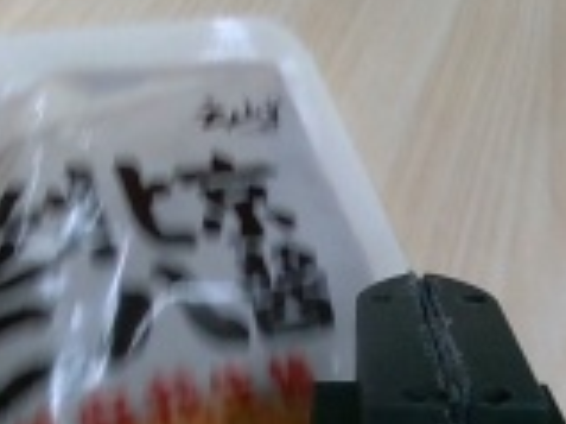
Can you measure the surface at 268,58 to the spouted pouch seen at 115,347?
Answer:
0.074m
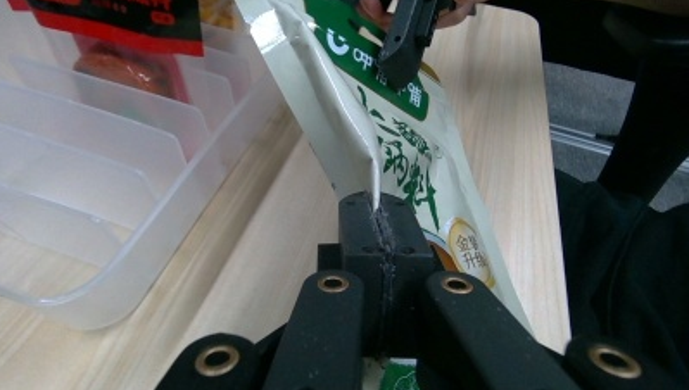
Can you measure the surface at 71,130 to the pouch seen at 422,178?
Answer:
0.198m
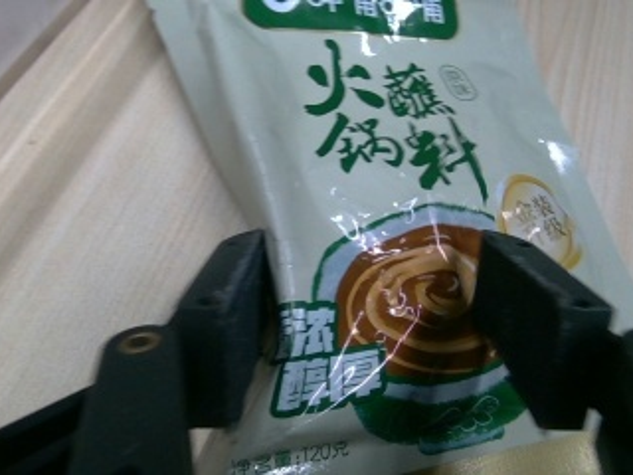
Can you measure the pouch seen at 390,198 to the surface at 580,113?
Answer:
0.088m
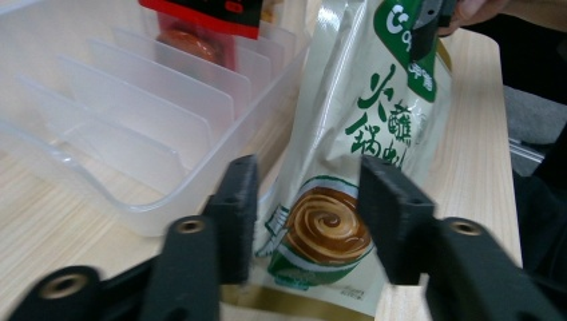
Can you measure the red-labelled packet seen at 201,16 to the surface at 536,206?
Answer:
0.364m
